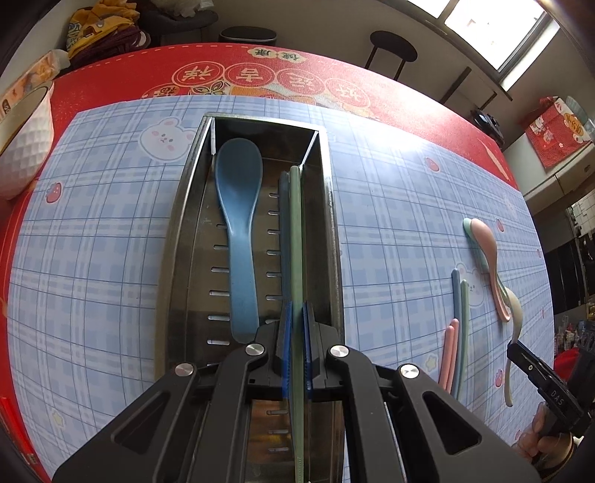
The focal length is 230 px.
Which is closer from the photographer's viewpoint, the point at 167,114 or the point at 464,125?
the point at 167,114

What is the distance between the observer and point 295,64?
0.915 ft

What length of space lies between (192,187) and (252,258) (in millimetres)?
62

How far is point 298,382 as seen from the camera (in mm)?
112

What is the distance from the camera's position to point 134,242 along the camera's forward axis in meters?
0.136

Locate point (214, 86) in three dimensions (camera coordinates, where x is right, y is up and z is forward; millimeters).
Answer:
(-99, 197, 217)

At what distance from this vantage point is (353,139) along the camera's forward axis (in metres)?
0.232

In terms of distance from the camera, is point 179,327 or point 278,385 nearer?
point 278,385

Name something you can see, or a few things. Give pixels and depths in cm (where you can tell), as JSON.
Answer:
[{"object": "stool", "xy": [394, 43]}, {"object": "white bowl", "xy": [22, 149]}, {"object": "green chopstick", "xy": [296, 238], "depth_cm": 14.1}, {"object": "red tablecloth", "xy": [112, 78]}, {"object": "blue chopstick", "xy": [283, 223]}, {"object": "blue checked mat", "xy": [93, 242]}]

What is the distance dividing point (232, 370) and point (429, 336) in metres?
0.177

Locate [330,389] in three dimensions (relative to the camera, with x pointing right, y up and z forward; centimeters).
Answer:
(1.1, -4.7, 6.5)

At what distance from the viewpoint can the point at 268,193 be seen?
17.7 centimetres

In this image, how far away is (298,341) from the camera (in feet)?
0.378

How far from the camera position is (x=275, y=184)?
18.1 cm

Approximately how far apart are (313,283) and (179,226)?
8.5 centimetres

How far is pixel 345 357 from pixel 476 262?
255mm

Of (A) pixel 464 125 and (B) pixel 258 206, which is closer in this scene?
(B) pixel 258 206

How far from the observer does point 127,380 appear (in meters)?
0.102
